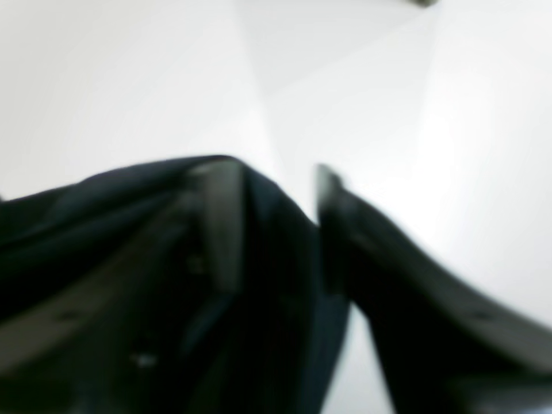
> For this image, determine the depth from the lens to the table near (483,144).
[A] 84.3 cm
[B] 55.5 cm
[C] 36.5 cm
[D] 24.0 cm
D
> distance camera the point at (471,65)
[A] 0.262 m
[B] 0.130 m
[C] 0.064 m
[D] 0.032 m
A
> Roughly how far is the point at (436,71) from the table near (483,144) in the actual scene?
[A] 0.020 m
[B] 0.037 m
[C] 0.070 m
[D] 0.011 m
C
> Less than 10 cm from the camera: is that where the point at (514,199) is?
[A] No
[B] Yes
A
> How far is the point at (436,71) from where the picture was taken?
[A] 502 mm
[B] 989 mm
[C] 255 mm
C
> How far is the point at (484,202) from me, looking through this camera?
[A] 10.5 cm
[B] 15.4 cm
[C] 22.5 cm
C
